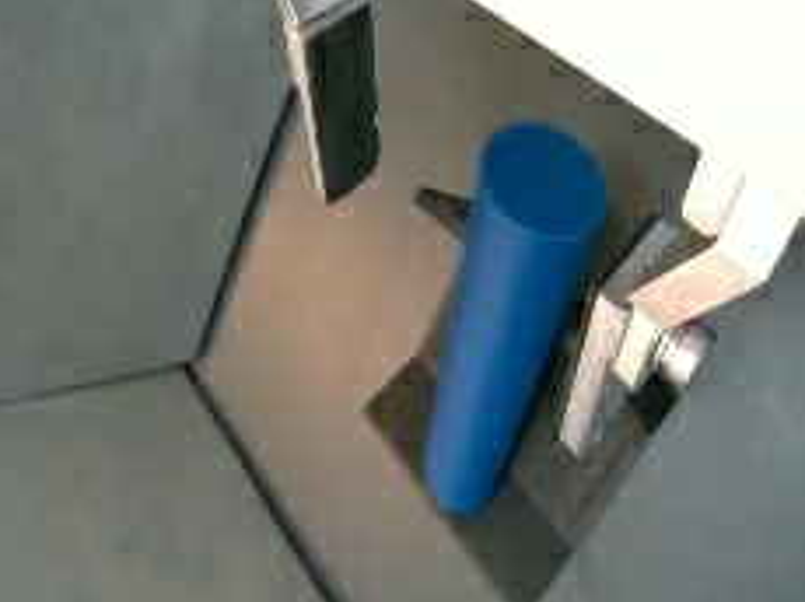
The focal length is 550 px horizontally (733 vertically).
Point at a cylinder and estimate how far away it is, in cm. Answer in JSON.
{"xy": [540, 201], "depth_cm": 16.3}
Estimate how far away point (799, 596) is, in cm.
23.5
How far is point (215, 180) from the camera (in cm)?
37.2
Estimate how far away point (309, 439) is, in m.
0.378
